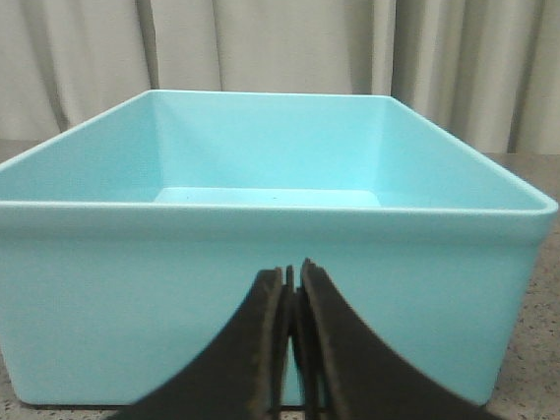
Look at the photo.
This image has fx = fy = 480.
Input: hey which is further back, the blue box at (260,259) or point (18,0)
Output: Point (18,0), by depth.
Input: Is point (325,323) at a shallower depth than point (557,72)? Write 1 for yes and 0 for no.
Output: 1
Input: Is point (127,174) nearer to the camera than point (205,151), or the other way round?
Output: Point (127,174) is in front.
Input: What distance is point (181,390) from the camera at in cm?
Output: Somewhere near 6.8 cm.
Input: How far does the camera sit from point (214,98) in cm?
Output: That's 47.6 cm.
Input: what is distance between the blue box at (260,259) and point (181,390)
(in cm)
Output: It comes to 12.5 cm.
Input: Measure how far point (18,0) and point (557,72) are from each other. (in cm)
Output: About 72.0 cm.
